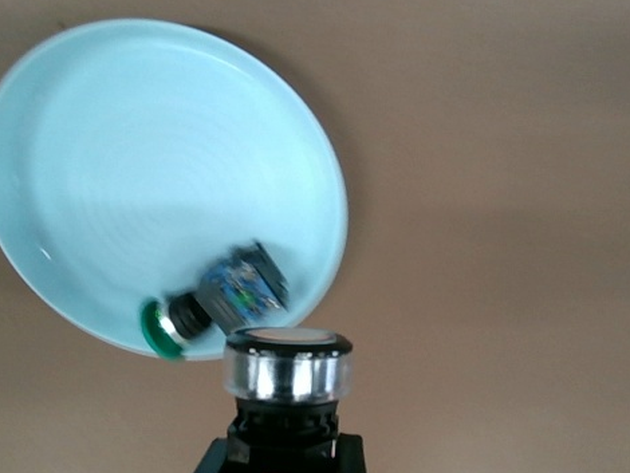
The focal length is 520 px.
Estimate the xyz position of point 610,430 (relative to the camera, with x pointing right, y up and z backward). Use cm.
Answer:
(21.1, -13.8, -35.8)

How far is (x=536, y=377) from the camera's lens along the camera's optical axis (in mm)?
337

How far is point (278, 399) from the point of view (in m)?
0.131

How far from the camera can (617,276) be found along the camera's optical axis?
0.995ft

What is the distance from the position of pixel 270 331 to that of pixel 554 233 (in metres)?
0.206

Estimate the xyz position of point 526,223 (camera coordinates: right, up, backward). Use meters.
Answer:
(0.117, 0.007, -0.289)

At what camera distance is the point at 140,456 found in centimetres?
37.4

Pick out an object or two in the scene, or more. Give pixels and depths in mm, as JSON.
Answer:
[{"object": "blue plate", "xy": [138, 170], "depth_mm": 278}, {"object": "orange switch", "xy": [284, 458], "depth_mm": 127}, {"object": "green knob", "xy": [217, 299], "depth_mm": 278}]

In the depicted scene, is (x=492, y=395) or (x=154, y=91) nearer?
(x=154, y=91)

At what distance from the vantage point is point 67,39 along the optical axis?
235mm

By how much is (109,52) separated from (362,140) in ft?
0.420

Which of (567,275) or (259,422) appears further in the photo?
(567,275)

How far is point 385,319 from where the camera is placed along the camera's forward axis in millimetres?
318

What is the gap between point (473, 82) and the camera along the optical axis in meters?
0.257

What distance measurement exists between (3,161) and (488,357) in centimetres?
30.1

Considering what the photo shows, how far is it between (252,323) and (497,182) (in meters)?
0.153

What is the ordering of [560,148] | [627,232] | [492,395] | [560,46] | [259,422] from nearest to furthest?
[259,422] < [560,46] < [560,148] < [627,232] < [492,395]

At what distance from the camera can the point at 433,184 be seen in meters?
0.280
